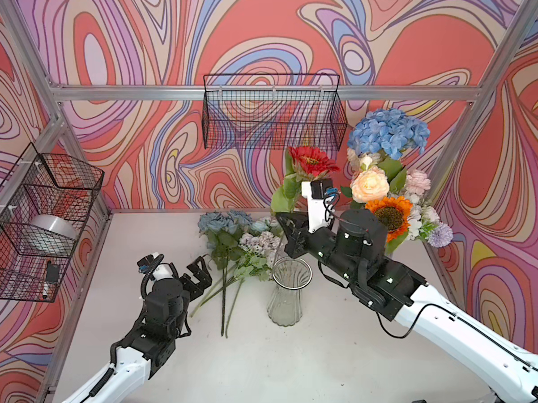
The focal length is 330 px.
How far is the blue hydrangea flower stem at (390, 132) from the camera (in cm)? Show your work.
Real size: about 17.0 cm
Opposite edges: (354, 126), (426, 139)
Size in the image = sqrt((426 - 354)^2 + (139 - 126)^2) = 73 px
Depth = focal length * real size / size in the image = 330 * 17.0 / 73 = 76.8 cm
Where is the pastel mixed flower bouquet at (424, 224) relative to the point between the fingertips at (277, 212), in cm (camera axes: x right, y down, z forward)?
36.6, 1.9, 11.9
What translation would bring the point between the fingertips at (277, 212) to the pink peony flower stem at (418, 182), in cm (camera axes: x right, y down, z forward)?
38.5, -9.5, 18.7
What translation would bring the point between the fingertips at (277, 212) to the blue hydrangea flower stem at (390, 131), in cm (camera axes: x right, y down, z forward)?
26.7, -19.5, 8.3
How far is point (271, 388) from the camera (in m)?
0.84
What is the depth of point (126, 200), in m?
1.24
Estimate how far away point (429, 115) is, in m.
1.01
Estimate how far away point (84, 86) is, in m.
0.92
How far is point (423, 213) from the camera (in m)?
0.83
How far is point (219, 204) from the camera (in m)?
1.27
